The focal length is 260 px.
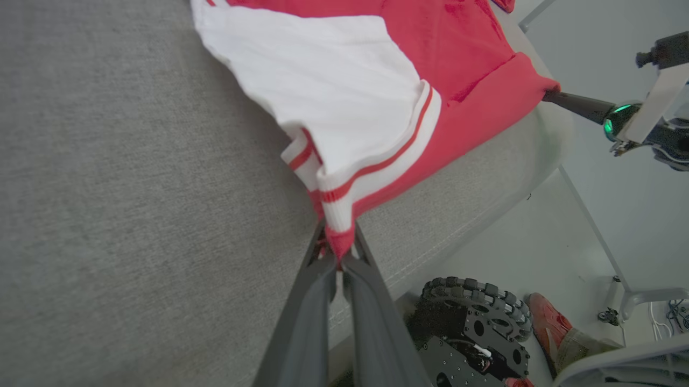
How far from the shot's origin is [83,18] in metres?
0.116

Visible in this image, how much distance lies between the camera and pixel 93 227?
0.100m

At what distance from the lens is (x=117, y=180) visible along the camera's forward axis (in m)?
0.108

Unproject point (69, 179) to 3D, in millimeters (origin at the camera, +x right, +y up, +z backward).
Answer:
(-111, 11, -99)

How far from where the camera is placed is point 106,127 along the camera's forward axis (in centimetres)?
11.0

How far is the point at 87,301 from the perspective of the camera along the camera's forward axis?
0.094 m

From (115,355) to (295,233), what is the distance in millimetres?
90

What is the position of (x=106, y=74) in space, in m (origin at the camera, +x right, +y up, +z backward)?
(-0.111, 0.061, -0.115)

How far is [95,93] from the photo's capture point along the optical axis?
0.110 meters

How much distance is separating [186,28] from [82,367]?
0.551ft

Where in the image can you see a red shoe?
(549,328)

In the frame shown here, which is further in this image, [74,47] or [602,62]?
[602,62]

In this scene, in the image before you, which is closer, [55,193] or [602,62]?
[55,193]

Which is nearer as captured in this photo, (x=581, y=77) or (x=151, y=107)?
(x=151, y=107)

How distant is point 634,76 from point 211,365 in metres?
1.334

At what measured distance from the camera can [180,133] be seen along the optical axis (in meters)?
0.126

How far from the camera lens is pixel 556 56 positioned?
98.1 cm

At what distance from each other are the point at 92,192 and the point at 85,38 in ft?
0.252
